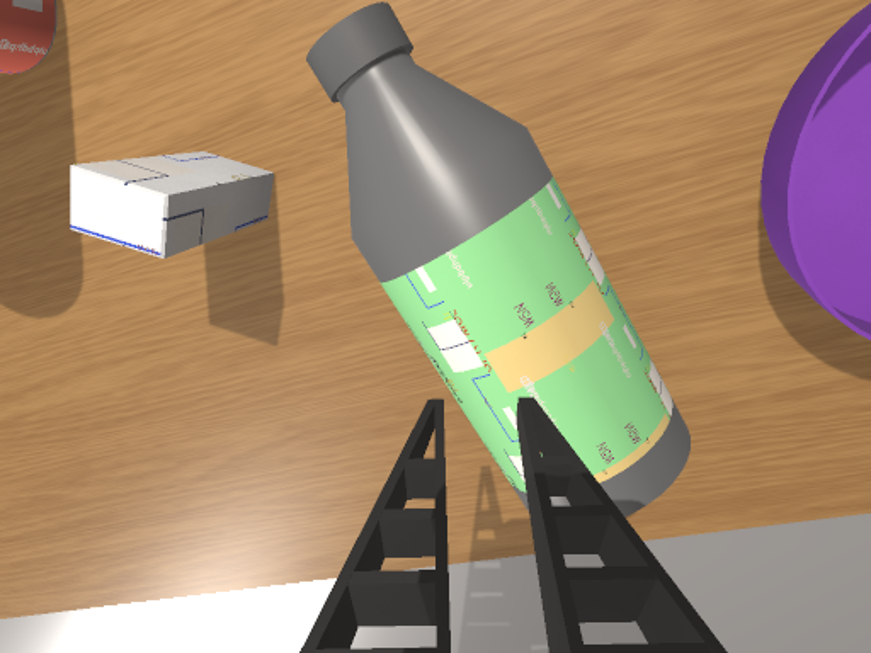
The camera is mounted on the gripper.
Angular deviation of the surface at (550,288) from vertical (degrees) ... 56
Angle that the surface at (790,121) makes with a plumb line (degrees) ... 4
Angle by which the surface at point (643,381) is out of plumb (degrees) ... 30
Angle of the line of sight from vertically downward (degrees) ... 23
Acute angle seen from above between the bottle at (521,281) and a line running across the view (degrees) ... 58
